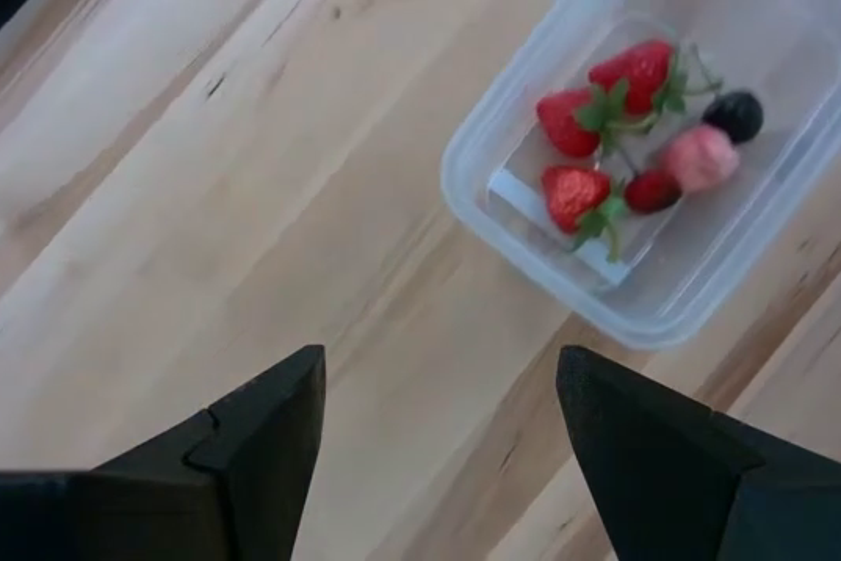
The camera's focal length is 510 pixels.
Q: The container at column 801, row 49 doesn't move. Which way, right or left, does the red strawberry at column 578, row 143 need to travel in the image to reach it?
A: right
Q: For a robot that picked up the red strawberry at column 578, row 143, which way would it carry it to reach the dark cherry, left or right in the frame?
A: right
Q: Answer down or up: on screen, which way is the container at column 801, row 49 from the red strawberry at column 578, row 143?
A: up
